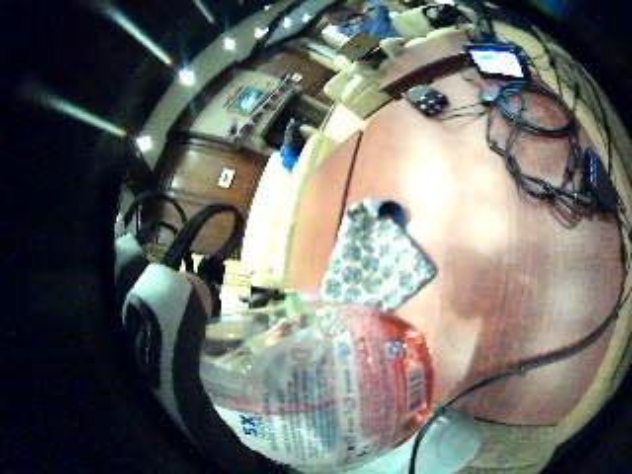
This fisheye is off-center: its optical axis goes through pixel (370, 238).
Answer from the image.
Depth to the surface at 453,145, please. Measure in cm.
Somewhere near 23.6 cm.
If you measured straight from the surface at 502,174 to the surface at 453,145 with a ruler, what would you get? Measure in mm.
Roughly 111 mm.
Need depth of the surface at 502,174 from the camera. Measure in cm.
16.8 cm from the camera.
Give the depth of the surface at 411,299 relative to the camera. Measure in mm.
Roughly 251 mm.
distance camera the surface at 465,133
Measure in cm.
It's roughly 21.9 cm from the lens.
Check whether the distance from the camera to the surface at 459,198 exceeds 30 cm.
No
